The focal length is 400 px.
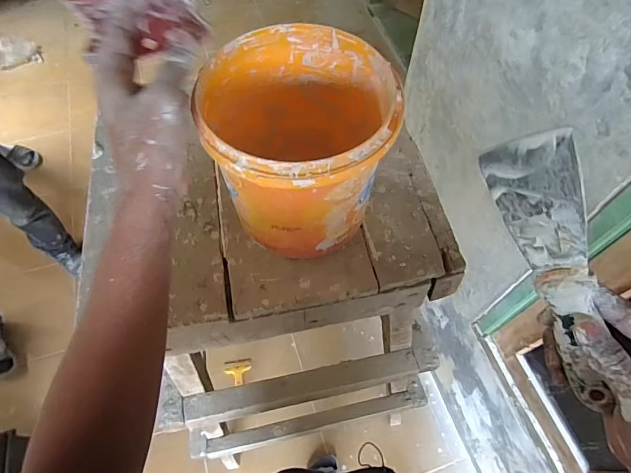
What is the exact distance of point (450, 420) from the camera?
137.6cm

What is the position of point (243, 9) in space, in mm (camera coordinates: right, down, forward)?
(-441, -1386, 2439)

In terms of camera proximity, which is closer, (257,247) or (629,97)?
(257,247)

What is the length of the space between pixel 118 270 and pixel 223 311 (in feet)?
0.478

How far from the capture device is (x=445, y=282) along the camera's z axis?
43.9 cm

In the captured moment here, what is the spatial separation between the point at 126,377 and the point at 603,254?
669 millimetres

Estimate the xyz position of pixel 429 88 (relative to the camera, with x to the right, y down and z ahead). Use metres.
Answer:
(0.270, -0.349, 0.937)

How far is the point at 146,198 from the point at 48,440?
16.9 cm

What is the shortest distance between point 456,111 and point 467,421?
0.975m

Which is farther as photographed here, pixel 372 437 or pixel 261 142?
pixel 372 437

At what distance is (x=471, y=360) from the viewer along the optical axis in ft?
3.679

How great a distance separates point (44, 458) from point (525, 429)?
1.043 m

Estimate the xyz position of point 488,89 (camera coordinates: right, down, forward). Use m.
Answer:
(0.323, -0.275, 0.743)

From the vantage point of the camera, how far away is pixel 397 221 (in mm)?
445

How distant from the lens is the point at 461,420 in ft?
4.313

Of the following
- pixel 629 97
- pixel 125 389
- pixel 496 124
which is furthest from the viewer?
pixel 496 124

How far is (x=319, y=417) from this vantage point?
94.6cm

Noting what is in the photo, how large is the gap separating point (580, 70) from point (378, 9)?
2.153 meters

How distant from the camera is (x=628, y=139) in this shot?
0.515 meters

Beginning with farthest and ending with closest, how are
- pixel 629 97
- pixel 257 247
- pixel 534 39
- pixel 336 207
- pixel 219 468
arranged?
pixel 219 468 > pixel 534 39 > pixel 629 97 > pixel 257 247 > pixel 336 207

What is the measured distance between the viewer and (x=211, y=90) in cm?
34.6

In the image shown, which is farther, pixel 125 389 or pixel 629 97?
pixel 629 97

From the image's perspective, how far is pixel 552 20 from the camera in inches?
22.54
